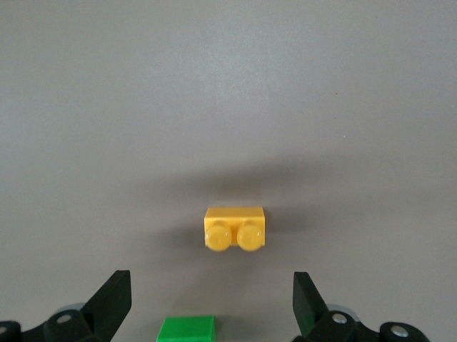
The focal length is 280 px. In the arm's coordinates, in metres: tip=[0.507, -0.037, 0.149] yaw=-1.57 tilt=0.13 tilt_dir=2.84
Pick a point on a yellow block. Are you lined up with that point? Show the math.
Yellow block: at (230, 226)
Going straight down, the gripper lands at: (226, 199)
Error right in the picture: about 0.006 m
Error up in the picture: about -0.015 m
Picture right, in the arm's axes = (cos(yaw), sin(yaw)) = (cos(-1.57), sin(-1.57)) = (0.001, -1.000)
Picture up, in the arm's axes = (-sin(yaw), cos(yaw)) = (1.000, 0.001)
Move = error right * picture right + error up * picture up = 0.006 * (0.001, -1.000) + (-0.015) * (1.000, 0.001) = (-0.015, -0.006) m
New position = tip + move = (0.507, -0.037) + (-0.015, -0.006) = (0.492, -0.043) m
Length of the move = sqrt((-0.015)^2 + (-0.006)^2) = 0.016 m
Lined up (within 0.02 m)? 0.016 < 0.02, so yes
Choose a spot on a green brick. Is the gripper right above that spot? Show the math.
Green brick: at (178, 329)
Going straight down, the gripper lands at: (226, 199)
Error right in the picture: about -0.060 m
Error up in the picture: about -0.152 m
Picture right, in the arm's axes = (cos(yaw), sin(yaw)) = (cos(-1.57), sin(-1.57)) = (0.001, -1.000)
Picture up, in the arm's axes = (-sin(yaw), cos(yaw)) = (1.000, 0.001)
Move = error right * picture right + error up * picture up = -0.060 * (0.001, -1.000) + (-0.152) * (1.000, 0.001) = (-0.152, 0.060) m
New position = tip + move = (0.507, -0.037) + (-0.152, 0.060) = (0.355, 0.023) m
Length of the move = sqrt((-0.152)^2 + 0.060^2) = 0.163 m
Lined up (within 0.02 m)? 0.163 >= 0.02, so no
